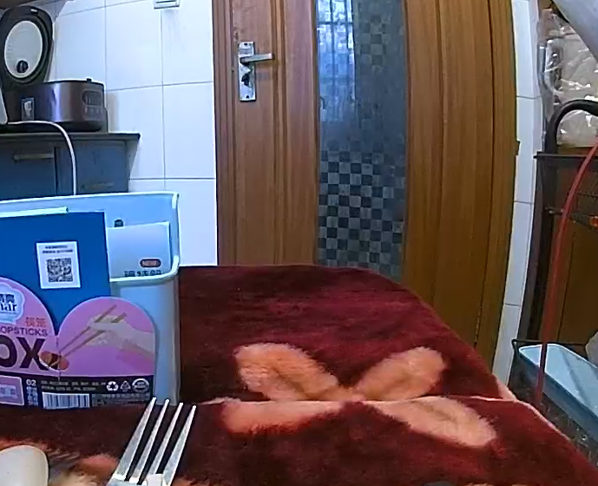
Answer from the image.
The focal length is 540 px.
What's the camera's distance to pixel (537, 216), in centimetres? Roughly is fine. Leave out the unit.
127
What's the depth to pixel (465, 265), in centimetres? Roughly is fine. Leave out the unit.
148
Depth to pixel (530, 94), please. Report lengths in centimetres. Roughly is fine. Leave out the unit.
137
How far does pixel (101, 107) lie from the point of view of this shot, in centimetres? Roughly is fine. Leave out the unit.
151
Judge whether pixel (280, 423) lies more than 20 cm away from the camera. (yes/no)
yes
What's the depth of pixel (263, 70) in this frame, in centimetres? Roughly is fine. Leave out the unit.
148
